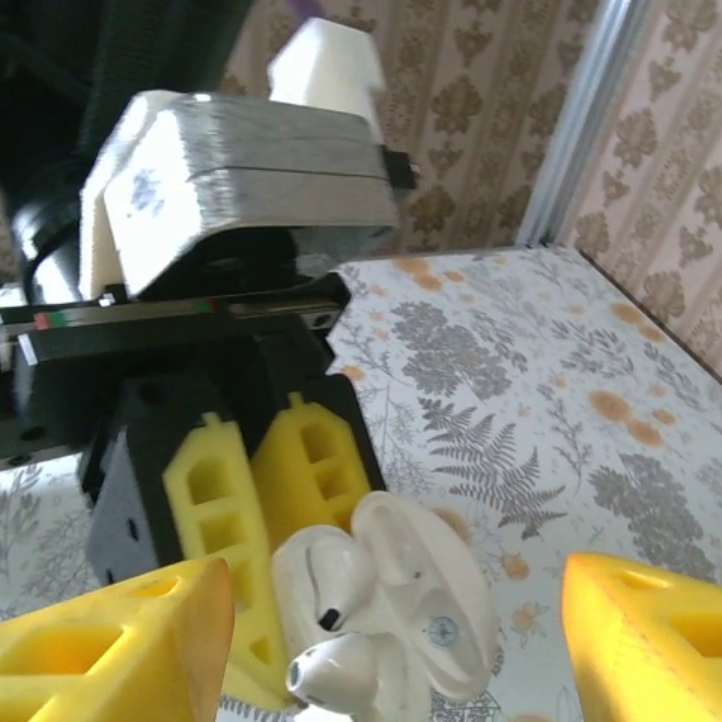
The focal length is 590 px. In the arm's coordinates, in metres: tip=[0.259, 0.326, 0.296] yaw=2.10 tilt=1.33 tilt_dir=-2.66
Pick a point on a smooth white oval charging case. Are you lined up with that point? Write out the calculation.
Smooth white oval charging case: pixel (427, 617)
Spot straight below the gripper: (366, 673)
Gap right in the picture ≈ 0.012 m
Gap up in the picture ≈ 0.013 m
Picture right, in the arm's axes = (cos(yaw), sin(yaw)) = (cos(2.10), sin(2.10)) = (-0.505, 0.863)
Picture up, in the arm's axes = (-sin(yaw), cos(yaw)) = (-0.863, -0.505)
Move = gap right * picture right + gap up * picture up = 0.012 * (-0.505, 0.863) + 0.013 * (-0.863, -0.505) = (-0.017, 0.004) m
New position = tip + move = (0.259, 0.326) + (-0.017, 0.004) = (0.242, 0.330) m
Length of the move = sqrt((-0.017)^2 + 0.004^2) = 0.017 m
Lined up (within 0.02 m)? 0.017 < 0.02, so yes
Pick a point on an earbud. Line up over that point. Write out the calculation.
Earbud: pixel (334, 676)
Spot straight below the gripper: (366, 673)
Gap right in the picture ≈ -0.007 m
Gap up in the picture ≈ 0.000 m
Picture right, in the arm's axes = (cos(yaw), sin(yaw)) = (cos(2.10), sin(2.10)) = (-0.505, 0.863)
Picture up, in the arm's axes = (-sin(yaw), cos(yaw)) = (-0.863, -0.505)
Move = gap right * picture right + gap up * picture up = -0.007 * (-0.505, 0.863) + 0.000 * (-0.863, -0.505) = (0.004, -0.006) m
New position = tip + move = (0.259, 0.326) + (0.004, -0.006) = (0.263, 0.320) m
Length of the move = sqrt(0.004^2 + (-0.006)^2) = 0.007 m
Lined up before the move (within 0.02 m)? 0.007 < 0.02, so yes
